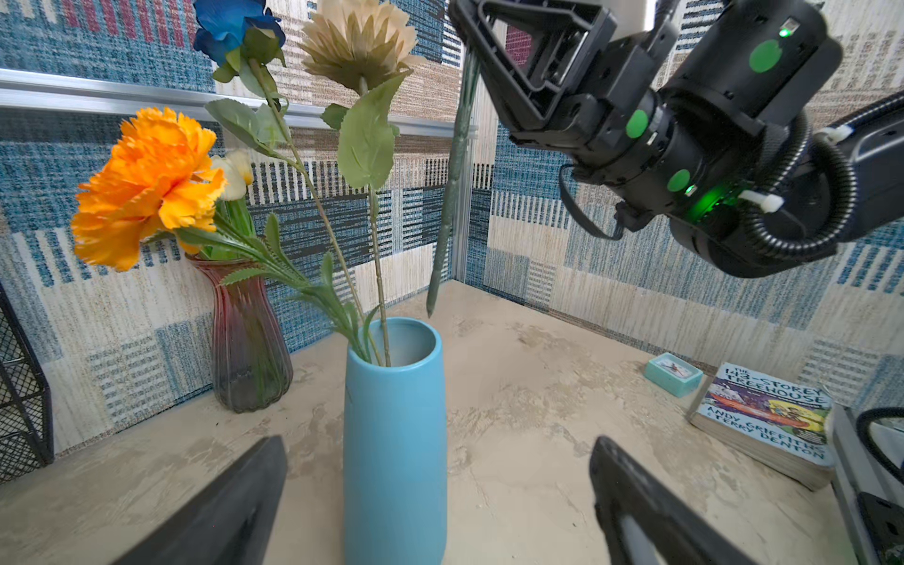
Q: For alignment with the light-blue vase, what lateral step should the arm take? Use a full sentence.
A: Seen from the wrist camera, the light-blue vase is offset from the fingertips by 0.025 meters left.
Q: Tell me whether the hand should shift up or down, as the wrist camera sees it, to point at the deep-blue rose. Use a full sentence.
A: To point straight at the deep-blue rose, the robot's hand shifts in its camera picture up.
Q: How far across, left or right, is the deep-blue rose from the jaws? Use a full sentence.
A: Seen from the wrist camera, the deep-blue rose is offset from the fingertips by 0.157 meters left.
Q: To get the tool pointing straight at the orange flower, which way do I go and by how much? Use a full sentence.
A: Aiming the tool tip at the orange flower without moving forward requires 0.141 meters left and 0.053 meters up.
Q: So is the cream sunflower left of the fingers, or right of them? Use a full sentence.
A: Relative to my fingers, the cream sunflower is on my left.
